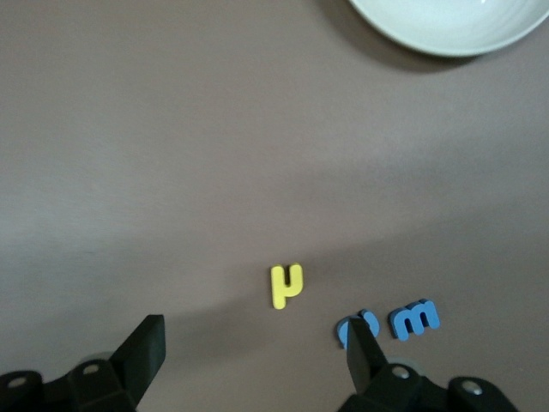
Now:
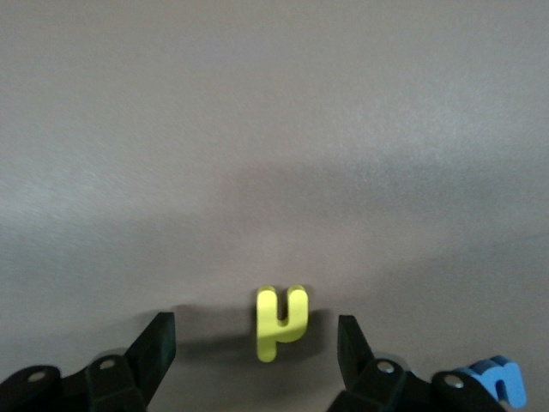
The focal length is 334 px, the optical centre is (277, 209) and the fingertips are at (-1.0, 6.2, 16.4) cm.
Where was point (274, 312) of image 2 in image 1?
[282, 278]
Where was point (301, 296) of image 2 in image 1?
[298, 269]
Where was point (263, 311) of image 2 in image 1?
[275, 278]
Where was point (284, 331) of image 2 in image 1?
[289, 290]
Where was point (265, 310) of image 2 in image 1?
[276, 277]
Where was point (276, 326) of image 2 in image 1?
[283, 287]
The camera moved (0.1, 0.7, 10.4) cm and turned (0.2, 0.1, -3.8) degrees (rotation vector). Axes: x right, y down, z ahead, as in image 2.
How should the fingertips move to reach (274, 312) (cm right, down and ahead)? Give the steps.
In image 1: (282, 278)
Lens distortion: small
With the camera's turn undone = (282, 278) rotated by (-0.2, -0.1, 3.8) degrees = (277, 279)
Parallax in y = 279 − 312 = -33 px
Pixels from centre = 279 − 209 = 70 px
Depth = (focal length × move down − pixels from centre × move ahead) ÷ parallax = (334 × 0.7 − 70 × 10.4) ÷ (-33) = (233.8 − 728) ÷ (-33) = -494.2 ÷ (-33) = 15.0 cm
Right of the camera = (x − centre x) × depth ÷ focal length = (274 − 277) × 15.0 ÷ 334 = -0.1 cm
Down from the camera = (y − centre y) × depth ÷ focal length = (312 − 209) × 15.0 ÷ 334 = 4.6 cm
From the fingertips = (right, down, depth) − fingertips = (-0.1, 4.6, 15.0) − (-1.0, 6.2, 16.4) = (0.9, -1.6, -1.4) cm
Would closing now pinch that exact spot? maybe
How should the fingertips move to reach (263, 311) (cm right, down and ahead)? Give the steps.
In image 1: (275, 278)
Lens distortion: small
With the camera's turn undone = (275, 278) rotated by (-0.2, -0.1, 3.8) degrees = (270, 279)
Parallax in y = 279 − 311 = -32 px
Pixels from centre = 279 − 209 = 70 px
Depth = (focal length × move down − pixels from centre × move ahead) ÷ parallax = (334 × 0.7 − 70 × 10.4) ÷ (-32) = (233.8 − 728) ÷ (-32) = -494.2 ÷ (-32) = 15.4 cm
Right of the camera = (x − centre x) × depth ÷ focal length = (263 − 277) × 15.4 ÷ 334 = -0.6 cm
Down from the camera = (y − centre y) × depth ÷ focal length = (311 − 209) × 15.4 ÷ 334 = 4.7 cm
From the fingertips = (right, down, depth) − fingertips = (-0.6, 4.7, 15.4) − (-1.0, 6.2, 16.4) = (0.4, -1.5, -1.0) cm
Would closing now pinch that exact spot? maybe
